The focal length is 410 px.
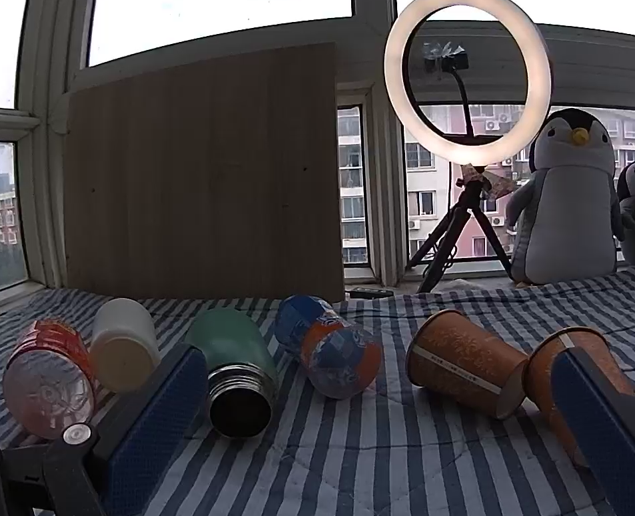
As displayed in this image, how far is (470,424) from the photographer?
0.272 meters

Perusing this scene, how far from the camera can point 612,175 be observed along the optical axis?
513 mm

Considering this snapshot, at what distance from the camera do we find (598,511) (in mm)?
156

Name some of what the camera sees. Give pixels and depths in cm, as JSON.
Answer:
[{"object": "green flask", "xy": [236, 377], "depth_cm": 27.6}]

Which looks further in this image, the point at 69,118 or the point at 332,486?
the point at 69,118

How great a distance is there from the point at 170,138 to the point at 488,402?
606 mm

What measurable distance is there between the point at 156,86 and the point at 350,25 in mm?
348

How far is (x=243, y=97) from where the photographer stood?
61.0 cm

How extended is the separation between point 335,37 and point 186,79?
258mm

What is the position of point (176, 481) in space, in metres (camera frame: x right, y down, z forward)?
(-0.098, 0.149, 0.235)

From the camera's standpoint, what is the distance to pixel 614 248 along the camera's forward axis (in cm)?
52.6

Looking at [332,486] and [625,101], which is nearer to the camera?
[332,486]

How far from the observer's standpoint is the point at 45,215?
2.447 feet

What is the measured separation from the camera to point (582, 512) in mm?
160

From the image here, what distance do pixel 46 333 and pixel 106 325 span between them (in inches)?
2.69

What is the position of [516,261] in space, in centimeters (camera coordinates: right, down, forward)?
(31.3, 0.8, 59.7)

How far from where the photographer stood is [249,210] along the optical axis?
0.624m

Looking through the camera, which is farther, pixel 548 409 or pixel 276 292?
pixel 276 292
